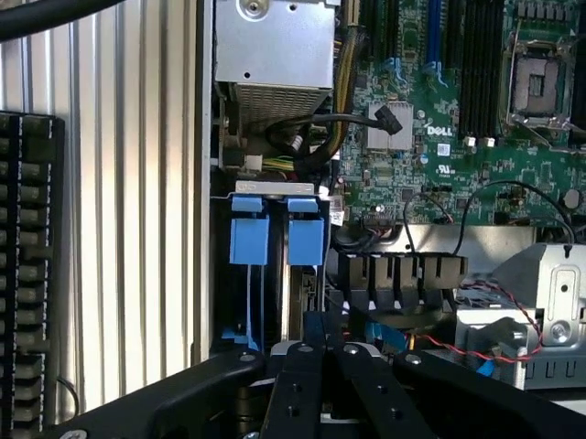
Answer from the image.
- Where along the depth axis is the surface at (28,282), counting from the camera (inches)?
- 12.2 inches
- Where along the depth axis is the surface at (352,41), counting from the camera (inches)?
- 10.1 inches
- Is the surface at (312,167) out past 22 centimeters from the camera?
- Yes
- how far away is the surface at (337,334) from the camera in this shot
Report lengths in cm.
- 12.7 centimeters
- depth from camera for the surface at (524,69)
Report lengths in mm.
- 361 millimeters
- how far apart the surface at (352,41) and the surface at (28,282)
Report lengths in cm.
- 33.3 centimeters
